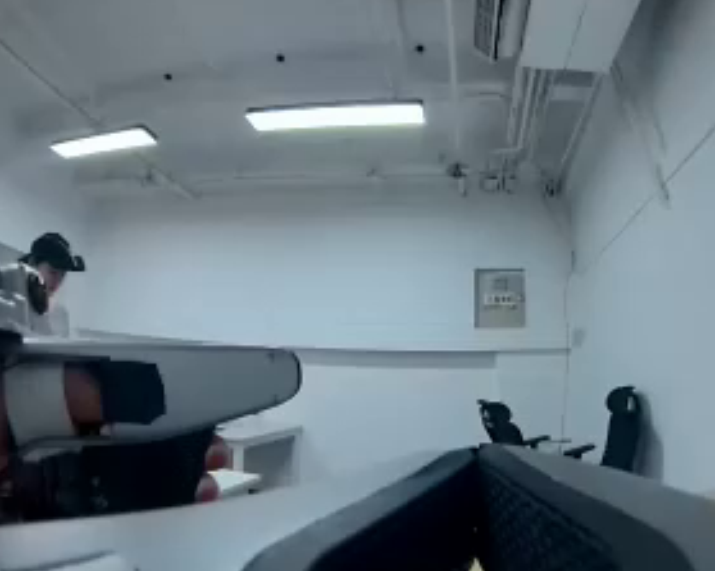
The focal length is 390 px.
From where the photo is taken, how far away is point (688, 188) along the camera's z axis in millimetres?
1202

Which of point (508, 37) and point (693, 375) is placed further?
point (508, 37)

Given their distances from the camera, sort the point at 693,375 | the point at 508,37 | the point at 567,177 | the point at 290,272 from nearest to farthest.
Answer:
the point at 693,375 < the point at 508,37 < the point at 567,177 < the point at 290,272

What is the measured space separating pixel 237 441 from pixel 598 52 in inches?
131.29

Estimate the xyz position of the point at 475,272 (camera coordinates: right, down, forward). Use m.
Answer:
(1.042, -0.112, 3.374)

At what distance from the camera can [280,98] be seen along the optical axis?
2.96 metres

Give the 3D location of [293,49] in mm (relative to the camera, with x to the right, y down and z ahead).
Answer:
(-534, -1649, 2591)

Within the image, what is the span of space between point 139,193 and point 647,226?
528.4 centimetres

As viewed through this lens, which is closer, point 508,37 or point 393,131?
point 508,37

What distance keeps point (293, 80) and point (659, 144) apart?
2.57m

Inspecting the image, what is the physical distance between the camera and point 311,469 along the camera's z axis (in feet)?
11.55

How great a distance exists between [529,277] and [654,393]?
179.2cm

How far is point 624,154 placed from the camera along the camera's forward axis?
186.8cm

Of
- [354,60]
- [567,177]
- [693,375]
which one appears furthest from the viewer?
[567,177]

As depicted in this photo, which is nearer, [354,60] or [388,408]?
[354,60]

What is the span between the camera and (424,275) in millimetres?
3512

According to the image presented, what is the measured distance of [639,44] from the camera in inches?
60.30

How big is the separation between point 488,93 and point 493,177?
103.5 cm

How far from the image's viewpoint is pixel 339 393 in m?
3.58

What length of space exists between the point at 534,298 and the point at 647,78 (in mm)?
2083

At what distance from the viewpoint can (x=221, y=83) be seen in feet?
9.84

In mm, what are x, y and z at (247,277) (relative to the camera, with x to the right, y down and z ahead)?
(-1101, -71, 4017)

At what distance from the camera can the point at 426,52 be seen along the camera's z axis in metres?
2.40
